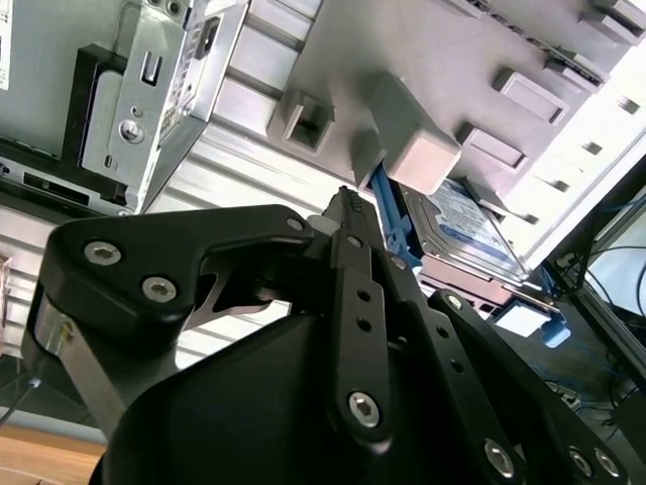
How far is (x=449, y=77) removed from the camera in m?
0.303

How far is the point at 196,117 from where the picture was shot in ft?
1.022

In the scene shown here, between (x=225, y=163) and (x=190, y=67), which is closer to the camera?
(x=190, y=67)

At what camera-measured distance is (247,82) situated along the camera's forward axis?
309 millimetres

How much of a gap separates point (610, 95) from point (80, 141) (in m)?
0.375

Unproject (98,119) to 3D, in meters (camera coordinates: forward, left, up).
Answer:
(0.154, 0.087, 0.047)

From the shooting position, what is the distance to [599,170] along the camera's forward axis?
0.355m

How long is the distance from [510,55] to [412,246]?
18.3 centimetres

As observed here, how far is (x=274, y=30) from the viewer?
289mm

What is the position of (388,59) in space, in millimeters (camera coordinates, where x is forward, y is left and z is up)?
(296, -49, 135)

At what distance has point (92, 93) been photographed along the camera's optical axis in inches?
5.86

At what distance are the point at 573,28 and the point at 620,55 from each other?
0.046 m

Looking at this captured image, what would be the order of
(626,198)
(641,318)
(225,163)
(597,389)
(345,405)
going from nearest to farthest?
(345,405) → (225,163) → (626,198) → (641,318) → (597,389)

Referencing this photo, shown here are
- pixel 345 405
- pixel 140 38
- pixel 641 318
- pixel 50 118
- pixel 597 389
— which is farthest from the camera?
pixel 597 389

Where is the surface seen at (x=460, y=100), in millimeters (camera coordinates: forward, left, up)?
(312, -109, 109)

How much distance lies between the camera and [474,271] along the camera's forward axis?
0.723 ft

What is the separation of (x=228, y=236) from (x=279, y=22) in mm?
247

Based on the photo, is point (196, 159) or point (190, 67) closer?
point (190, 67)

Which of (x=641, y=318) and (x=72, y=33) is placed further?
(x=641, y=318)

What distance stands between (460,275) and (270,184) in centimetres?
19.7

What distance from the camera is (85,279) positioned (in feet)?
0.224

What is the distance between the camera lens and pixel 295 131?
0.298m

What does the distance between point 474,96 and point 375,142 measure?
0.280 ft
